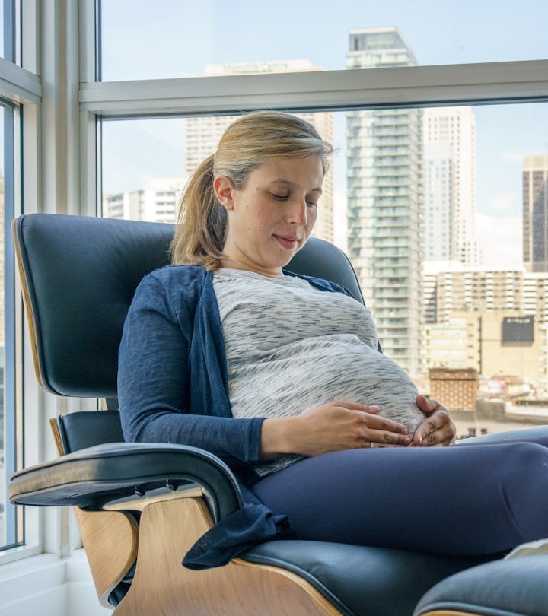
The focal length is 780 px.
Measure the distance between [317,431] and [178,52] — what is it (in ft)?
4.71

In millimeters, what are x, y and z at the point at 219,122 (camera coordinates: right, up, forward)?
(-154, 523, 2191)

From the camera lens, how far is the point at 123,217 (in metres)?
2.23

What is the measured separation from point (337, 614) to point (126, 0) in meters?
1.91

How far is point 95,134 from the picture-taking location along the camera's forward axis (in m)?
2.19

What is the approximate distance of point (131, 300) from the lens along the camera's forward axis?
151cm

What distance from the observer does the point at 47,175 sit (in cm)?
210

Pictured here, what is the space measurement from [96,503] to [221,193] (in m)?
0.68

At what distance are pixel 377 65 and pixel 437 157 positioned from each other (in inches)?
11.6

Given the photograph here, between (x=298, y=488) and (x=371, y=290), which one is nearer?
(x=298, y=488)

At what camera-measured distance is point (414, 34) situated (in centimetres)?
208

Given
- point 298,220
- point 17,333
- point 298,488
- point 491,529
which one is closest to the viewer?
point 491,529

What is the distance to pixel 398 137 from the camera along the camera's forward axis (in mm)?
2137

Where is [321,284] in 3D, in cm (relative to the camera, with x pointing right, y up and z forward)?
(10, 5, 161)

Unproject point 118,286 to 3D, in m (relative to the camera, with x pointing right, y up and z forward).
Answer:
(-0.30, 0.04, 1.49)

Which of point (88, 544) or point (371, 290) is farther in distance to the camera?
point (371, 290)

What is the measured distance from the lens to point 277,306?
1.38 m

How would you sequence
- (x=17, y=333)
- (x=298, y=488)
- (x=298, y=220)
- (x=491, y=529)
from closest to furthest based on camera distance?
(x=491, y=529), (x=298, y=488), (x=298, y=220), (x=17, y=333)

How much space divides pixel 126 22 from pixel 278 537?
1684 millimetres

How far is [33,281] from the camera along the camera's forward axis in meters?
1.38

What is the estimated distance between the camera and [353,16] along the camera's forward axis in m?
2.11

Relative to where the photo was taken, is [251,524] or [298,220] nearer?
[251,524]

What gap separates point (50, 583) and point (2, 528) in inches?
7.6
